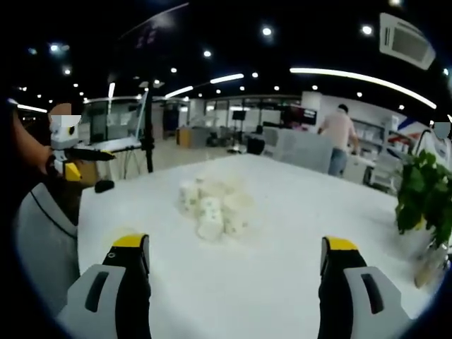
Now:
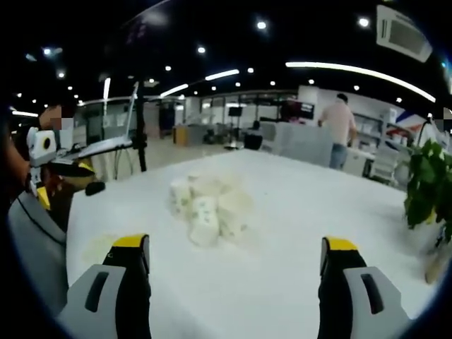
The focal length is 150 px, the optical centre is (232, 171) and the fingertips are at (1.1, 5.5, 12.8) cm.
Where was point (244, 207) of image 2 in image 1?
[247, 208]
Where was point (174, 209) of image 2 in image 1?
[183, 207]
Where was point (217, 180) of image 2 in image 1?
[221, 182]
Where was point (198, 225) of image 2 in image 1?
[206, 222]
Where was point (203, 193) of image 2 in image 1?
[210, 193]
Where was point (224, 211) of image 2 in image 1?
[229, 210]
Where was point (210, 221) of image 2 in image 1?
[216, 218]
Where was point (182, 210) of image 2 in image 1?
[191, 208]
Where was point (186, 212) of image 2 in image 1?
[195, 211]
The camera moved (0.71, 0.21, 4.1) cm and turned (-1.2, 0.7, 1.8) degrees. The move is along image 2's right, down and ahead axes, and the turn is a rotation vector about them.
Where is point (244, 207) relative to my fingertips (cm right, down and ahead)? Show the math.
Match in image 1: (247, 208)
Lens distortion: small
Without the rotation = (247, 208) rotated by (1.2, -0.7, -1.8) degrees = (246, 204)
Disparity in y = 204 - 207 = -3 px, too small to triangulate
Estimated depth: about 26.6 cm
Right of the camera: about 2.1 cm
Down from the camera: about 6.6 cm
From the fingertips = (right, down, depth) - fingertips = (2.1, 6.6, 26.6) - (1.1, 5.5, 12.8) = (1.0, 1.1, 13.8) cm
Would closing now pinch that exact spot? no
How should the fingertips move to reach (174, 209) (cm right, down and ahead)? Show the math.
Match in image 1: (183, 207)
Lens distortion: small
Without the rotation = (183, 207) rotated by (1.2, -0.7, -1.8) degrees = (182, 205)
Disparity in x = 182 - 174 = 8 px, too small to triangulate
Estimated depth: about 33.4 cm
Right of the camera: about -14.0 cm
Down from the camera: about 9.2 cm
From the fingertips = (right, down, depth) - fingertips = (-14.0, 9.2, 33.4) - (1.1, 5.5, 12.8) = (-15.1, 3.7, 20.6) cm
Would closing now pinch that exact spot? no
